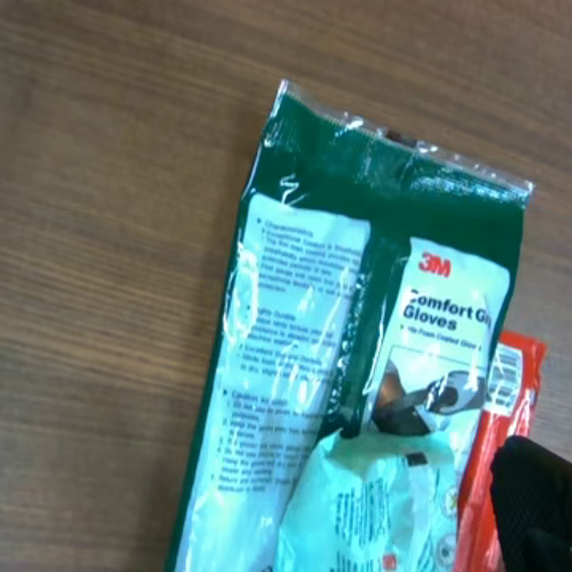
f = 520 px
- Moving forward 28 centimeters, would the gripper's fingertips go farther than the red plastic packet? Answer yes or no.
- yes
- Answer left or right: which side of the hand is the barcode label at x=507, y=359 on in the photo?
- right
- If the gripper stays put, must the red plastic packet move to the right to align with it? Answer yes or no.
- no
